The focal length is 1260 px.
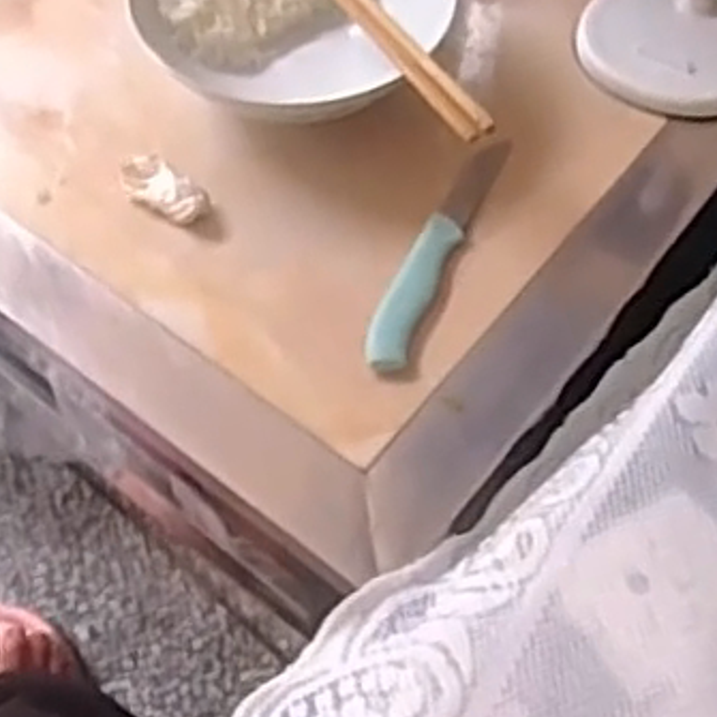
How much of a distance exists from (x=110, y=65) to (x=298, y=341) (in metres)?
0.195

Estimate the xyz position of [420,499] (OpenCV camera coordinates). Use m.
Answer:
(0.025, 0.054, 0.512)

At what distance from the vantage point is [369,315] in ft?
1.795

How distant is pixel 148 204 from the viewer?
58.3 cm

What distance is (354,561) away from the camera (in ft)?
1.627

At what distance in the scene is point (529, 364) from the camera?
1.886 ft

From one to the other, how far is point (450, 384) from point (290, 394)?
67 mm

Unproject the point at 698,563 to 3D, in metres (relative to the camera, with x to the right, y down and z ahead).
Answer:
(0.119, 0.070, 0.455)

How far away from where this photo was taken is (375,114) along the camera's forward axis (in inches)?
24.24

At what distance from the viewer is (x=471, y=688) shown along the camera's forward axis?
434mm

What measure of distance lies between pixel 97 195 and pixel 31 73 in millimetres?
87

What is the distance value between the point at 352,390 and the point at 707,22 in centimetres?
28.1

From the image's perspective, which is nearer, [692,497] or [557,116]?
[692,497]

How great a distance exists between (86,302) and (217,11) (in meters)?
0.162

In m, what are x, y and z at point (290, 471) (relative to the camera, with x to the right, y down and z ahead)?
(-0.027, 0.044, 0.514)

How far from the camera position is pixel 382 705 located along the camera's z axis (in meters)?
0.442

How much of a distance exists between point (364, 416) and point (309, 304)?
0.060 meters

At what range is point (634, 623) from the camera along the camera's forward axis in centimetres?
44.0

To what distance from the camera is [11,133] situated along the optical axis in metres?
0.607
